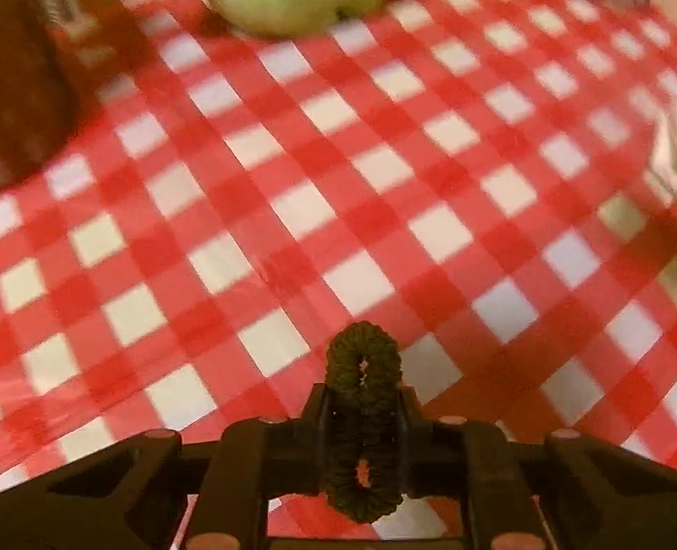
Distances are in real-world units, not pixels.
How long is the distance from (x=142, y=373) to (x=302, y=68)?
0.221m

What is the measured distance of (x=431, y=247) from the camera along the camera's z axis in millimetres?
275

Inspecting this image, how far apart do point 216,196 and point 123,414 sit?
0.130 metres

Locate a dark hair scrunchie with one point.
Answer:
(363,374)

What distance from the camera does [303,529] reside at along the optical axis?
0.704 ft

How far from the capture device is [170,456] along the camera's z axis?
87 mm

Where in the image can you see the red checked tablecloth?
(310, 179)

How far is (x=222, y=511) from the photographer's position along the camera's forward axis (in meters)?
0.069

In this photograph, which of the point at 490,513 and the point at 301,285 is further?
the point at 301,285

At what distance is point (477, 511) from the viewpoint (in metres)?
0.068

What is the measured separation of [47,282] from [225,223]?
10.9 cm

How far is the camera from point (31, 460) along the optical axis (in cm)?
21.7

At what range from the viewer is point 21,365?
239 millimetres

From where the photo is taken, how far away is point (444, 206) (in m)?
0.287

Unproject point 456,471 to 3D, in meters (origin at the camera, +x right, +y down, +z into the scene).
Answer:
(0.022, 0.038, 0.093)

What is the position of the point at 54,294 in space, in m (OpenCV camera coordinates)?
(-0.158, 0.011, 0.259)

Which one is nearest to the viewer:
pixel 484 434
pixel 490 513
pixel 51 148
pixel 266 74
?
pixel 490 513

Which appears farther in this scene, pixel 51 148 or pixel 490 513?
pixel 51 148

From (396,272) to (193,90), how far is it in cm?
18.4
